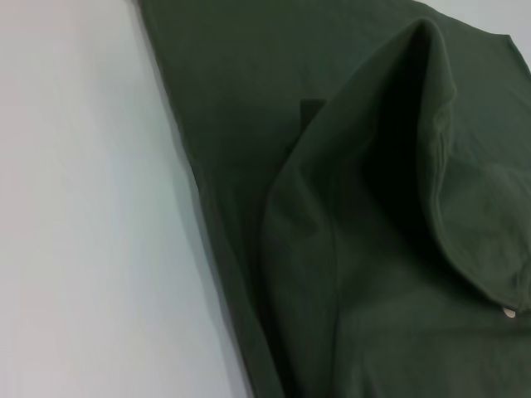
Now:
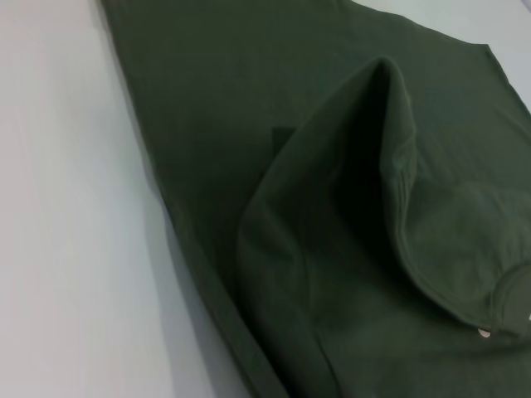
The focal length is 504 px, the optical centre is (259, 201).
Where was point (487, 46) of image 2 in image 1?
[508, 36]
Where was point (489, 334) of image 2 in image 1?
[514, 314]
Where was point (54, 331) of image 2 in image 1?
[88, 290]
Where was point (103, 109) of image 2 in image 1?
[132, 80]
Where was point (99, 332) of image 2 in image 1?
[131, 294]
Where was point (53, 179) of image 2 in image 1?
[85, 146]
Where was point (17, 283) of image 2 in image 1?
[52, 243]
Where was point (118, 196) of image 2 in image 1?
[148, 165]
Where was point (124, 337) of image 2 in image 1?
[156, 300]
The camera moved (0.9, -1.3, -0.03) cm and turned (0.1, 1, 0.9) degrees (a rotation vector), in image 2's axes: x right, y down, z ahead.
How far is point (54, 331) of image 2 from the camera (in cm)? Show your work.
In image 1: (88, 290)
Lens distortion: small
With the camera's turn undone = (88, 290) rotated by (-0.1, -1, -0.9) degrees = (80, 294)
Disparity in y = 294 - 331 = -37 px
Pixels from centre = 294 - 201 = 93 px
Depth = (focal length · move down - pixels from centre · move ahead) / disparity = (504 · (-1.3) - 93 · (-0.03)) / (-37) = (-655.2 - (-2.79)) / (-37) = -652.41 / (-37) = 17.6 cm
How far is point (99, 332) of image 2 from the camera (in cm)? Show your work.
In image 1: (131, 294)
Lens distortion: small
With the camera's turn undone = (131, 294) rotated by (-0.1, -1, -0.9) degrees = (123, 297)
Disparity in y = 297 - 332 = -35 px
Pixels from centre = 297 - 201 = 96 px
Depth = (focal length · move down - pixels from centre · move ahead) / disparity = (504 · (-1.3) - 96 · (-0.03)) / (-35) = (-655.2 - (-2.88)) / (-35) = -652.32 / (-35) = 18.6 cm
